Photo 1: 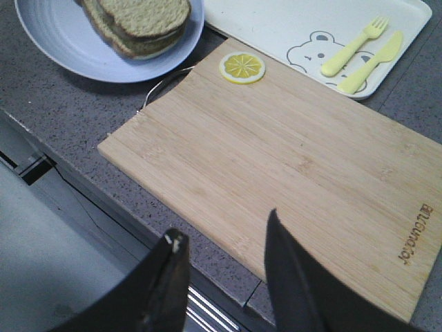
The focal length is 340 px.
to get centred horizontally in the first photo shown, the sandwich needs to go right.
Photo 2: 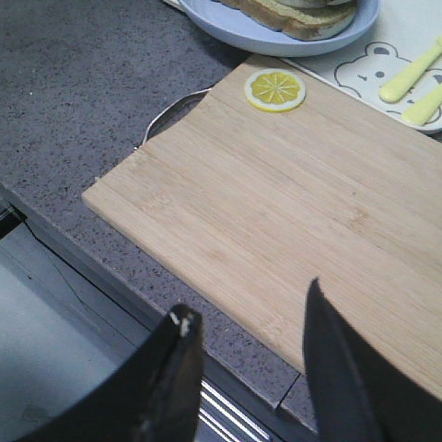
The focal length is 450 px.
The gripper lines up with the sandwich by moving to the right.
